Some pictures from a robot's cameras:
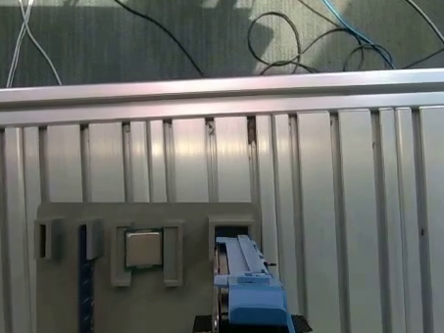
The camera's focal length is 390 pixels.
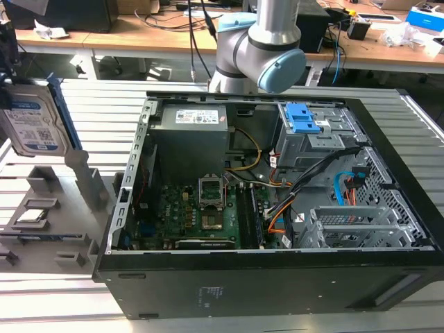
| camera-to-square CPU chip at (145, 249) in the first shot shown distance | 0.347 m |
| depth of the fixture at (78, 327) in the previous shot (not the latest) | 0.331 m |
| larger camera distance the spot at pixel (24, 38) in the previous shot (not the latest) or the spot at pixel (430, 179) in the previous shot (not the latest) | The spot at pixel (24, 38) in the previous shot (not the latest) |
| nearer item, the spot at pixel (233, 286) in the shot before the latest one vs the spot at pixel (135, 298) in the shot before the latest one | The spot at pixel (233, 286) in the shot before the latest one |
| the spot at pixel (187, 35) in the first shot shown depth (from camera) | 1.241 m |
